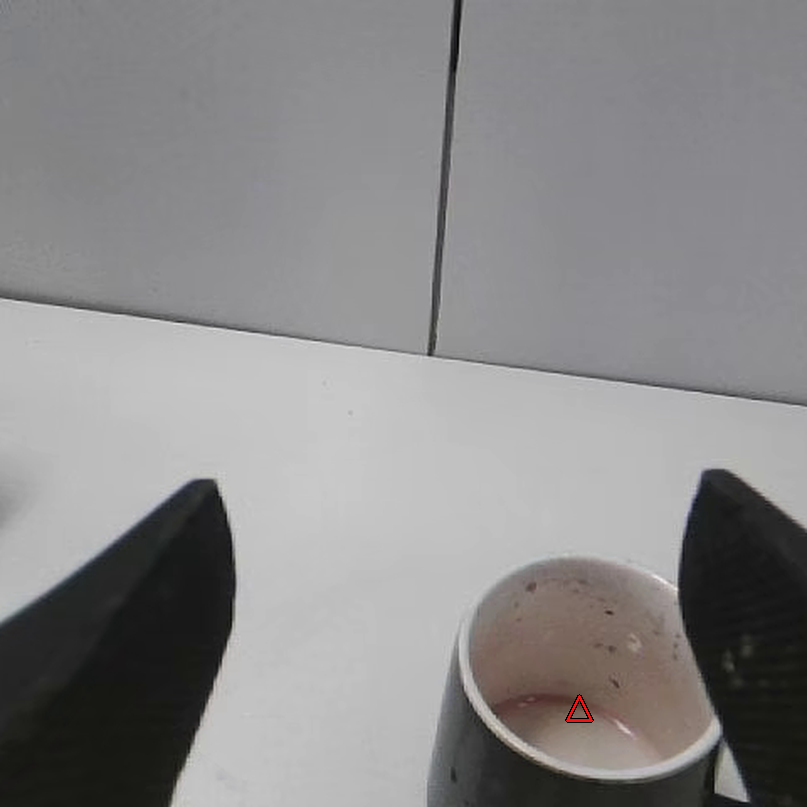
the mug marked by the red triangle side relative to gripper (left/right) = Right.
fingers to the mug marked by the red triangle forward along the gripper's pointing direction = 12.1 cm.
